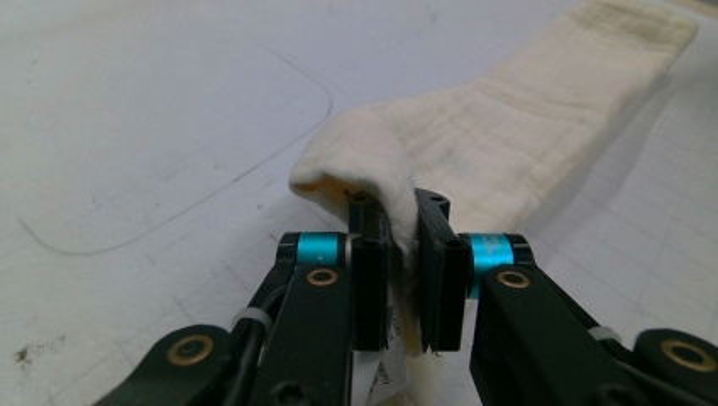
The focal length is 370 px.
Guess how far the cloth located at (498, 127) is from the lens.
around 16.8 cm
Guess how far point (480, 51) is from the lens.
around 24.7 cm
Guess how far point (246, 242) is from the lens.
around 14.3 cm
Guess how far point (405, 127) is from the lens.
around 15.3 cm
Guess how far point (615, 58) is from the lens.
around 22.4 cm
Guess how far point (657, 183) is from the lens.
around 18.4 cm
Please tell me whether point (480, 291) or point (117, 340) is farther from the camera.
point (117, 340)
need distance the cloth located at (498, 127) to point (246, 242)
around 12.1 cm
